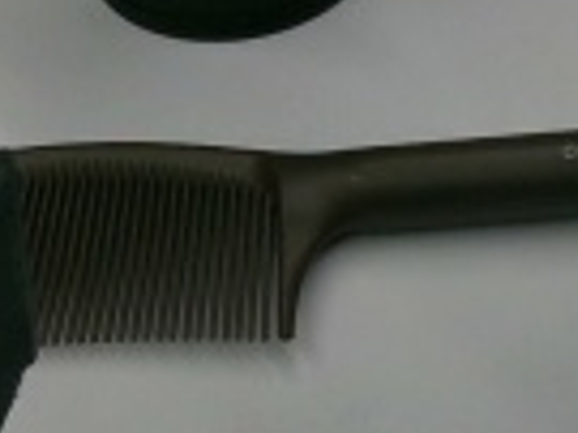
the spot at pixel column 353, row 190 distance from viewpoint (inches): 7.9
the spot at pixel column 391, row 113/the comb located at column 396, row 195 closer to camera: comb located at column 396, row 195
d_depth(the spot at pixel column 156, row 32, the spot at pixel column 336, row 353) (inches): 2.5
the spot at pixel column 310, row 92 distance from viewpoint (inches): 9.4
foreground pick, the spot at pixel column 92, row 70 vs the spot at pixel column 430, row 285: spot at pixel column 430, row 285
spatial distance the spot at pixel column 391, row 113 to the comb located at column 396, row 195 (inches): 1.5
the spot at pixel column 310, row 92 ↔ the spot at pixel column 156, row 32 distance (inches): 1.9
